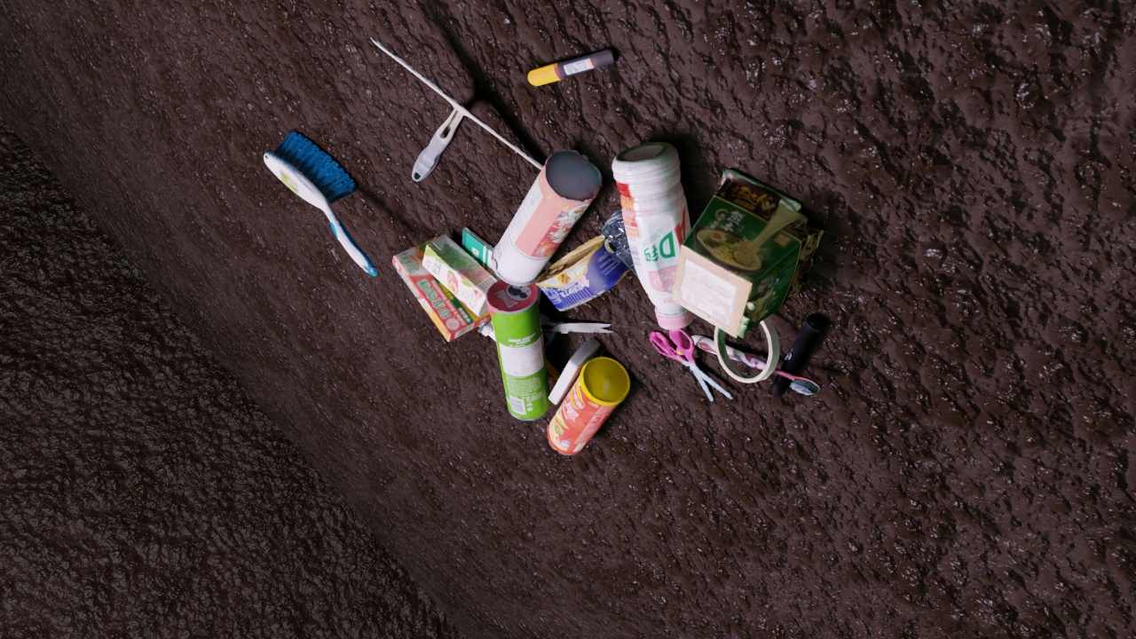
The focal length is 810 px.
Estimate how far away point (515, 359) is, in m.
1.130
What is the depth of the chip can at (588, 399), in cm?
119.8
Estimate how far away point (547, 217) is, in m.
0.954
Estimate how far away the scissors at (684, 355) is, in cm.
101.1
